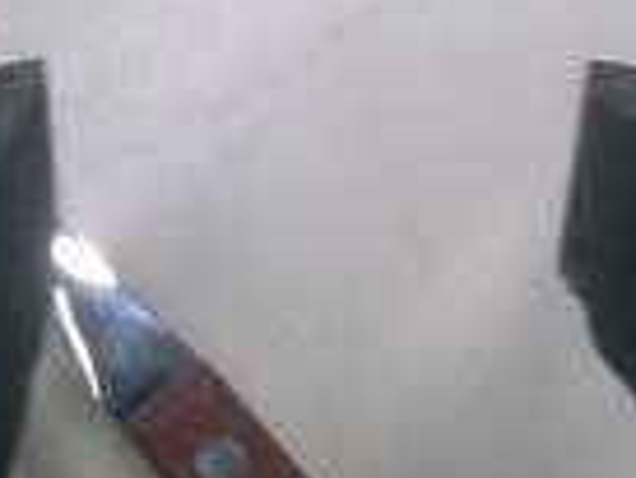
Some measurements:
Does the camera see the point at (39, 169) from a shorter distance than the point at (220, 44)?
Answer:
Yes
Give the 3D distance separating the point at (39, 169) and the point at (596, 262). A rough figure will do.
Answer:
Approximately 57 mm
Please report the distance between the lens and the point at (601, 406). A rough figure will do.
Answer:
Approximately 141 mm
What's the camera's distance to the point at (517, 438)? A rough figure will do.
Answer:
Approximately 138 mm
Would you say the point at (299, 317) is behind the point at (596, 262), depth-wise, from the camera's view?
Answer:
Yes
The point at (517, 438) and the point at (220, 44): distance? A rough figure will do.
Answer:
Approximately 69 mm
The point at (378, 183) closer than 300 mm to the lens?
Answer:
Yes
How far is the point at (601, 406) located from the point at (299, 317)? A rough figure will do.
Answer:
Approximately 43 mm
